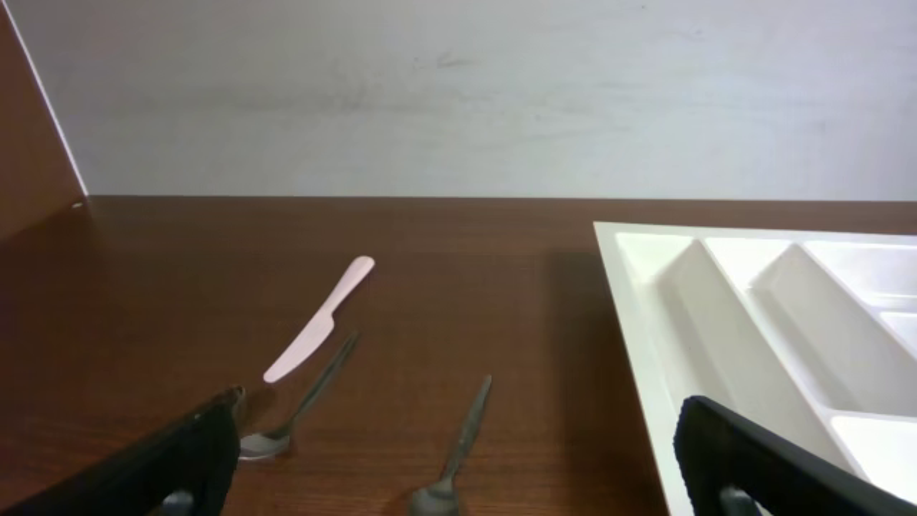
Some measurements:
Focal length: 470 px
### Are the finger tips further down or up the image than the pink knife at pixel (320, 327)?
down

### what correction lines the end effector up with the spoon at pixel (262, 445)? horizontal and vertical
left: 0.119 meters, then down: 0.152 meters

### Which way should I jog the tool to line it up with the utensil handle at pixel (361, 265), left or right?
left

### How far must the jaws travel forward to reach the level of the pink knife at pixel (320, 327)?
0.247 meters

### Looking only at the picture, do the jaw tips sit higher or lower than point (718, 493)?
higher

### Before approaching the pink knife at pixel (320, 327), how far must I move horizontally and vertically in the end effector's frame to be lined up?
left: 0.115 meters, then down: 0.146 meters

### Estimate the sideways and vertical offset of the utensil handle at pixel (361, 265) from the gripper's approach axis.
left: 0.098 meters, then down: 0.136 meters

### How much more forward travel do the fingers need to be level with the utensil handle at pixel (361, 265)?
0.339 meters

